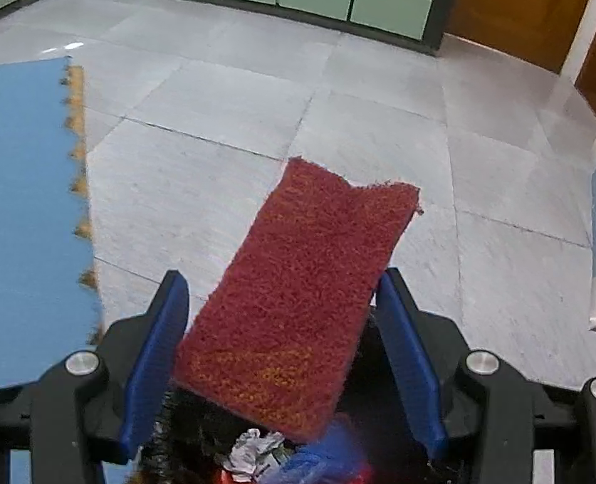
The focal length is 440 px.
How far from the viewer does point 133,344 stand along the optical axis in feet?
0.266

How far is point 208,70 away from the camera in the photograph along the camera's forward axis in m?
1.455

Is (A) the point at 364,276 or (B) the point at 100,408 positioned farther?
(A) the point at 364,276

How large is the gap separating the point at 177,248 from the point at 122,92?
697mm

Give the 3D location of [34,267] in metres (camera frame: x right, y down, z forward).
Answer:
(-0.138, 0.018, 0.201)

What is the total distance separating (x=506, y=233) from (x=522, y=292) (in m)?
0.203

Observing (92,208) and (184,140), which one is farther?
(184,140)

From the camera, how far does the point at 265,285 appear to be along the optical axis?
0.354ft

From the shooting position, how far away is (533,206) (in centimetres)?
121.7

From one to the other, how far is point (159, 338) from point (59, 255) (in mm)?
157

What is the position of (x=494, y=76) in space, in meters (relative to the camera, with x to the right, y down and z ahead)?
(1.007, -0.804, 1.945)

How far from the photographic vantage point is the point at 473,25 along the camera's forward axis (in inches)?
88.57

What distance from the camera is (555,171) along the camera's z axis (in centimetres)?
139.2

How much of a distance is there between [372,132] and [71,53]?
46.54 inches

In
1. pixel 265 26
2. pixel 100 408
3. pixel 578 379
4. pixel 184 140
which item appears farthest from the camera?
pixel 265 26

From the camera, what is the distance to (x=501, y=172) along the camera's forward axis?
1.312 metres

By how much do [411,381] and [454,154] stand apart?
1.378 m

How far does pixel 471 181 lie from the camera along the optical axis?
1246mm

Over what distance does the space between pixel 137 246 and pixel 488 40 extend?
2.397 meters

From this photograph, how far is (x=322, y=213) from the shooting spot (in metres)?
0.120

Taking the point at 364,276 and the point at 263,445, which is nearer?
the point at 364,276

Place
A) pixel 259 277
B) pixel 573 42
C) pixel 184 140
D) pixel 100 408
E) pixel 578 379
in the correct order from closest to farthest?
pixel 100 408 < pixel 259 277 < pixel 578 379 < pixel 184 140 < pixel 573 42

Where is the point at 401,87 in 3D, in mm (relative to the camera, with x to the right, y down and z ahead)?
(419, -605, 1629)
